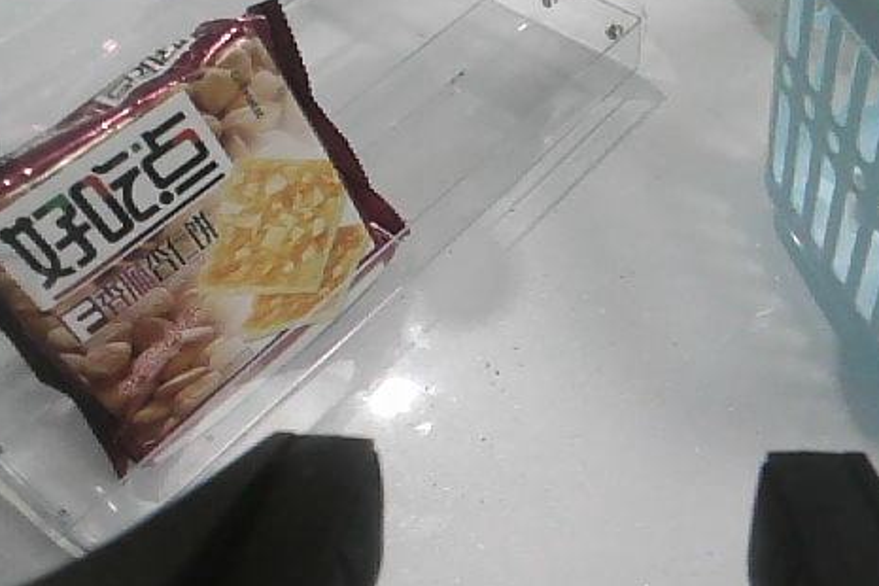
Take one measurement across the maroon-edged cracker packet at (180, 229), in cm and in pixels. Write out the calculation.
True size ≈ 13.6 cm
Endpoints: (20, 347), (330, 121)
Size in the image = √((330 - 20)² + (347 - 121)²) = 384 px
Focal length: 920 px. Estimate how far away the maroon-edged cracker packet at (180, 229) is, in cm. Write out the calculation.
Distance = focal length × true size / size in the image = 920 × 13.6 / 384 = 32.6 cm
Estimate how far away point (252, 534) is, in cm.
9.4
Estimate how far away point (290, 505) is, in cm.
9.9
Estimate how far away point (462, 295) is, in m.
0.416
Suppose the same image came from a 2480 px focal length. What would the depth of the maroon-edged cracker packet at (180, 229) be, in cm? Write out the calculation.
Distance = focal length × true size / size in the image = 2480 × 13.6 / 384 = 87.8 cm
